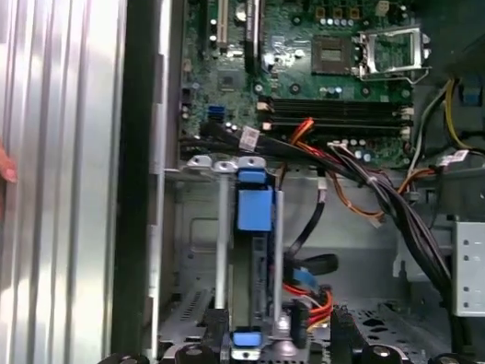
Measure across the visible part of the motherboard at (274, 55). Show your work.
Real size ≈ 24.0 cm
Edges: (184, 50), (414, 63)
Apparent size = √((414 − 184)² + (63 − 50)²) = 230 px
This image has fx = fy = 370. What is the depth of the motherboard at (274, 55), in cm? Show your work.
Depth = focal length × real size / apparent size = 370 × 24.0 / 230 = 38.6 cm
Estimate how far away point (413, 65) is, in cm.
36.8
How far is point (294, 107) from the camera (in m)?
0.379
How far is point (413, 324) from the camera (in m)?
0.340
